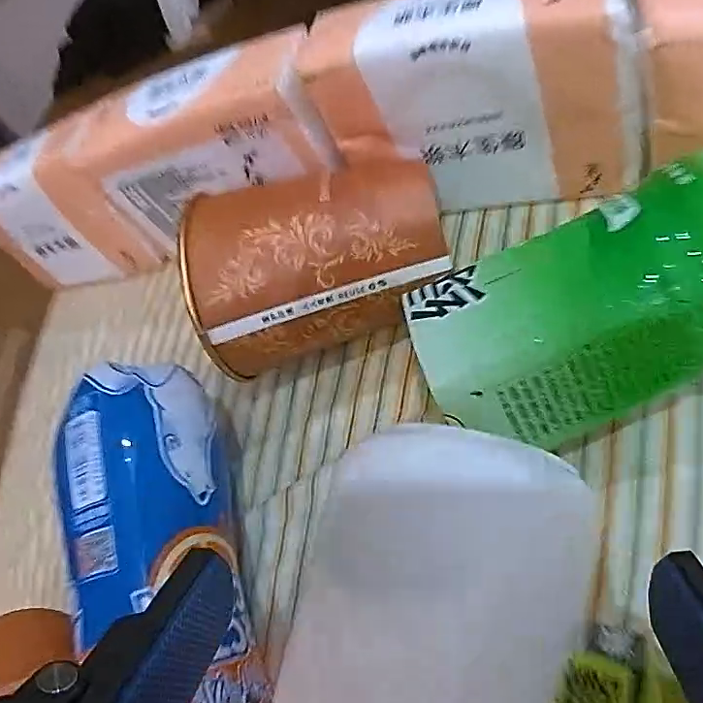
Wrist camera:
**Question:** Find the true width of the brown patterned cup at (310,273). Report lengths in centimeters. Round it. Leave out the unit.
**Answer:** 6

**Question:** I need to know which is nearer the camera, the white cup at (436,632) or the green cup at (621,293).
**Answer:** white cup

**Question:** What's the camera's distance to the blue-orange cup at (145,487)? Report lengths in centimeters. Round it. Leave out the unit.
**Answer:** 17

